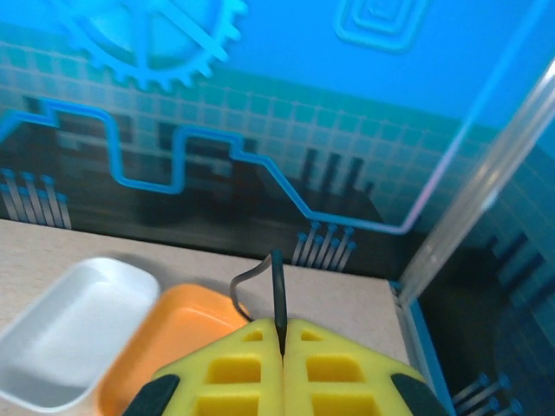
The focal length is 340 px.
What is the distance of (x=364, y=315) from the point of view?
0.711m

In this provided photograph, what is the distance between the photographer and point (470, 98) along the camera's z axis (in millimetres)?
530

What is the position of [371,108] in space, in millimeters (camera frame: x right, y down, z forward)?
(150, -167, 549)

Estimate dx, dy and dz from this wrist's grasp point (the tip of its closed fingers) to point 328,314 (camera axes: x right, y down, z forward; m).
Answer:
(0.100, 0.177, 0.604)

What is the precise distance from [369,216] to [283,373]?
0.654 meters

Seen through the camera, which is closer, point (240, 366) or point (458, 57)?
point (240, 366)

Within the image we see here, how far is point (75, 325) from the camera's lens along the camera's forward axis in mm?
574

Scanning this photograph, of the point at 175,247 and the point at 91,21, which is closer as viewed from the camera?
the point at 91,21

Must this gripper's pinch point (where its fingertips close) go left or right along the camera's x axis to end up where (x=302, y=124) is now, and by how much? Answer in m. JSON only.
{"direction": "right", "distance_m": 0.038}

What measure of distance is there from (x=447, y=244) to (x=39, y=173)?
814 millimetres

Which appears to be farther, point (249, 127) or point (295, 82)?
point (249, 127)

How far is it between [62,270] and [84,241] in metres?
0.082

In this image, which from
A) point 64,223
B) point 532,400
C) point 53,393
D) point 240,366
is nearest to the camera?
point 240,366

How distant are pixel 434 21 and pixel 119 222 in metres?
0.672

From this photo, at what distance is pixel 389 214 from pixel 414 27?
0.342 meters

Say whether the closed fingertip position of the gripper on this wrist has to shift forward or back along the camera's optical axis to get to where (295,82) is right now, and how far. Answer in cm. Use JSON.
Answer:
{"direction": "forward", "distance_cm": 43.5}

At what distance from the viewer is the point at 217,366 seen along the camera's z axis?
2.78 inches

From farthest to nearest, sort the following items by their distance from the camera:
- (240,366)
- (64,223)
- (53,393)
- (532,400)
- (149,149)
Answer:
1. (64,223)
2. (149,149)
3. (53,393)
4. (532,400)
5. (240,366)

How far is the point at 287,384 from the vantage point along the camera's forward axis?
0.198ft

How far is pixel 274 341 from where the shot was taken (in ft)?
0.250

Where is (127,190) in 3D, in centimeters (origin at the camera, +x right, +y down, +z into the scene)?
(-29.9, -4.2, 66.6)

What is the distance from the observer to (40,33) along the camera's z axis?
0.493 m

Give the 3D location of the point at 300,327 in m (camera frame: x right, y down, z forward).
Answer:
(0.005, 0.029, 0.084)

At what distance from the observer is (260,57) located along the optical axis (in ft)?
1.662

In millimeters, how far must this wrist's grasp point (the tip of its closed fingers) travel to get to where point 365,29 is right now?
496

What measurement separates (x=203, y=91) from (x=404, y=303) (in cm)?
63.0

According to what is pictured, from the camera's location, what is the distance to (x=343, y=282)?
0.771 meters
